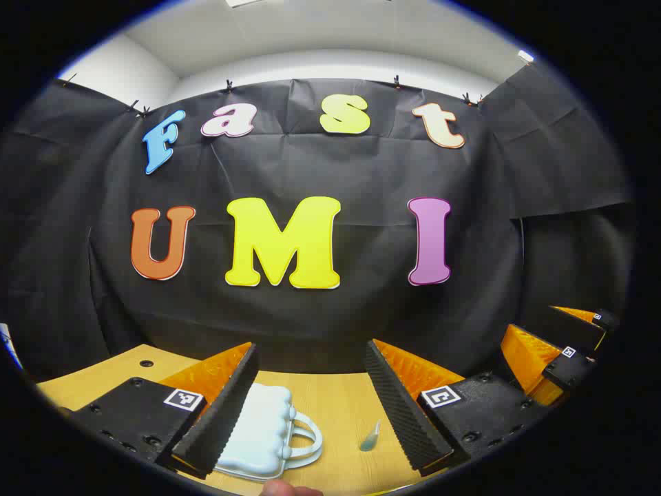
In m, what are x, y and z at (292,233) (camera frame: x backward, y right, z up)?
(-0.552, -0.098, 0.041)

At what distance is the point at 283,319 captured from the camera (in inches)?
22.35

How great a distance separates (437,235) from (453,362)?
1.708 feet

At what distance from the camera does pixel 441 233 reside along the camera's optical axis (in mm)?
576

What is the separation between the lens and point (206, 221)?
1.791 feet

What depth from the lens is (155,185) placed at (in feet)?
1.729

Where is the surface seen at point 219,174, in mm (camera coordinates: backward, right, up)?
(-535, -313, 241)

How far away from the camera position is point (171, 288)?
54.5cm

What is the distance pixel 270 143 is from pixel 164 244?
0.479 meters

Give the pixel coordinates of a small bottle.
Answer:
(371,437)

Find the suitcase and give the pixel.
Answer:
(265,430)

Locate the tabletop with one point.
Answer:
(344, 406)

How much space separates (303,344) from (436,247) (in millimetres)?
501

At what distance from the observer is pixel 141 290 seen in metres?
0.535

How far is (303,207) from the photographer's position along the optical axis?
1.825ft

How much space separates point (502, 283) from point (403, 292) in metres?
0.405

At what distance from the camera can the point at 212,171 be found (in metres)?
0.533
